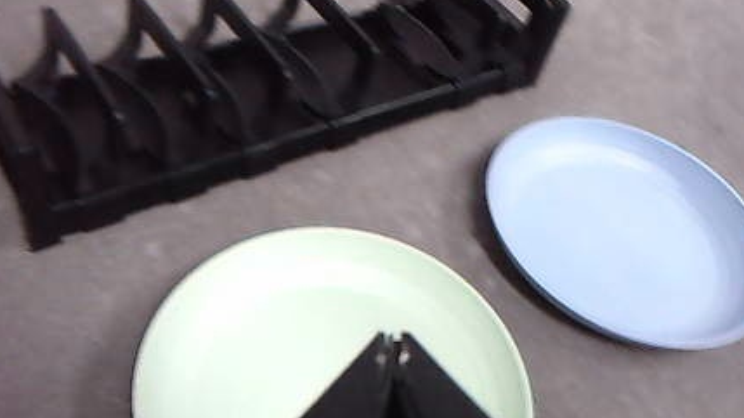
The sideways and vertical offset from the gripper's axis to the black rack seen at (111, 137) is 6.1 inches left and 1.9 inches down.
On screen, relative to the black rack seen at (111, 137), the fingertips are lower.
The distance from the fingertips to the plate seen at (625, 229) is 17.7 inches.
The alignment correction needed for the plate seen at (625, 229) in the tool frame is 6.4 inches right and 5.5 inches down.
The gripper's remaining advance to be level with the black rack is 11.9 inches.
